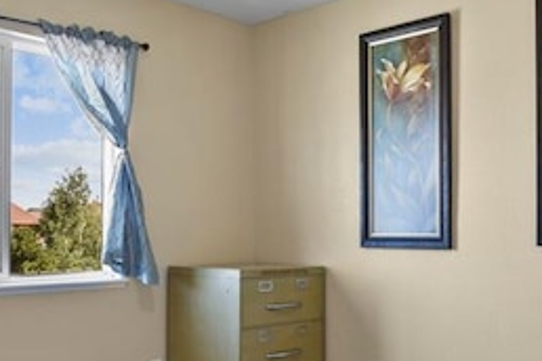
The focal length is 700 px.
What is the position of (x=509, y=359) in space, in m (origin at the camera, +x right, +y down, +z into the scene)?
(1.13, 0.86, 3.24)

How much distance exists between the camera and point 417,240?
364 centimetres

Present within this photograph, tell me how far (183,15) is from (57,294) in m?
1.80

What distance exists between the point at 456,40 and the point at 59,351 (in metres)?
2.54

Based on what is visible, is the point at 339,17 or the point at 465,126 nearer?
the point at 465,126

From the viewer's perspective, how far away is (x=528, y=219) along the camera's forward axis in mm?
3235

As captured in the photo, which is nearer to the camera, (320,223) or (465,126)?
(465,126)

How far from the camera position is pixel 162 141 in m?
4.08

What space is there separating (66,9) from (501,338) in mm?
2714

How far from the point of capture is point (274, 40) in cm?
454

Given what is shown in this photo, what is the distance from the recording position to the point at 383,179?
3835 millimetres

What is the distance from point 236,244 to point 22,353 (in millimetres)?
1522

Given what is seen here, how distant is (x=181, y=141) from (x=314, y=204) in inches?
34.0

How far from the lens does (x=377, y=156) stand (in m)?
3.88

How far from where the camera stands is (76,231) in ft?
12.3

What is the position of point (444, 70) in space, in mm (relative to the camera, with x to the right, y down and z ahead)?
(875, -544, 3596)

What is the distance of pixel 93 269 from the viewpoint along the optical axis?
12.4ft

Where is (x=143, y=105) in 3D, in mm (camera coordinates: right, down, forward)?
(-707, -403, 4007)

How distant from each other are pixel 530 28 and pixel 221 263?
2.18 m

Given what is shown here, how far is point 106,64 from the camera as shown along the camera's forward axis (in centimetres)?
378
